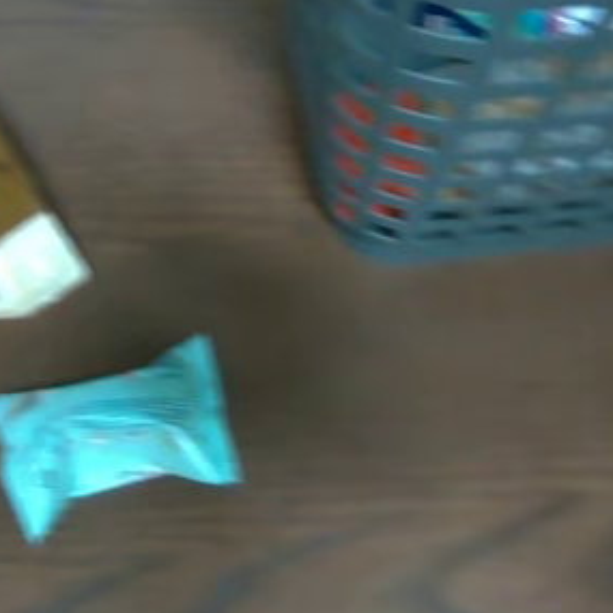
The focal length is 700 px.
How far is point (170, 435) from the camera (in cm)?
34.0
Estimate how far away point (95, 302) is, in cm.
42.0
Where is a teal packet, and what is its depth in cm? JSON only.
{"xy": [100, 435], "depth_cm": 34.3}
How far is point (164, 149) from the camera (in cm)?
46.9
